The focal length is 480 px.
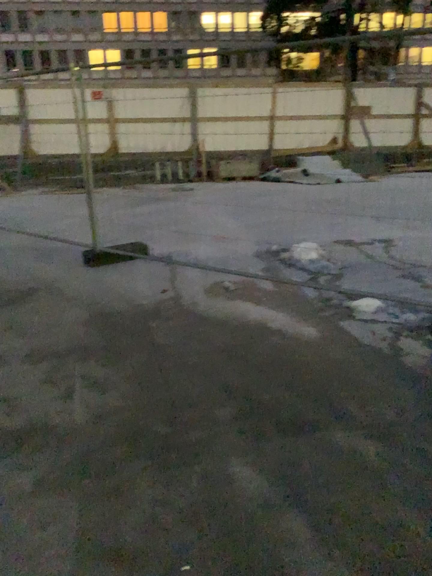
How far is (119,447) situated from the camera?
2.26m

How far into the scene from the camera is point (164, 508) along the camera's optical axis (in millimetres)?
1906

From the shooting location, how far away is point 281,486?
2010 millimetres

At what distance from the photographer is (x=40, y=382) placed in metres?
2.82

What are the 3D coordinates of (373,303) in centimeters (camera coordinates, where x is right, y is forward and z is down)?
(126, 378, 18)

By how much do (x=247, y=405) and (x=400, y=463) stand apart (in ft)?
2.64

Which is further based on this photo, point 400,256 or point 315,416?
point 400,256

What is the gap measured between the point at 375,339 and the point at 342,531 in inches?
66.5

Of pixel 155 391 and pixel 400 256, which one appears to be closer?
pixel 155 391

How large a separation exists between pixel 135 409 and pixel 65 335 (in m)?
1.14

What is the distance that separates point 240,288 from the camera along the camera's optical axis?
4254 millimetres

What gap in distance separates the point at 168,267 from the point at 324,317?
1795 mm

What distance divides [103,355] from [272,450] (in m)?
1.38

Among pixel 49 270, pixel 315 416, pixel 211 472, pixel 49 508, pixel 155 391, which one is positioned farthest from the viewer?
pixel 49 270

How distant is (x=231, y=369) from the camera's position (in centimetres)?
293

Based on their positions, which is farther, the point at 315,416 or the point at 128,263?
the point at 128,263

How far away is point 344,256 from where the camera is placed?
16.0 ft

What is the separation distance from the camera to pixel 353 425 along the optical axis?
239cm

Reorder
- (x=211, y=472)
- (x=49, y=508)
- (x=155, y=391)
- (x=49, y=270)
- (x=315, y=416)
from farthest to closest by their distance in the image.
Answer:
1. (x=49, y=270)
2. (x=155, y=391)
3. (x=315, y=416)
4. (x=211, y=472)
5. (x=49, y=508)

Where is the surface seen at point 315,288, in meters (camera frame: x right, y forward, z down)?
(0.86, 4.11, 0.05)

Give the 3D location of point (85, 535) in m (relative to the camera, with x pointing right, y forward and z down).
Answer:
(-0.49, 1.79, 0.95)

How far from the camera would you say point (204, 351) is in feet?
10.4

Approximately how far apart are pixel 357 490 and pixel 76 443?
1.30 meters
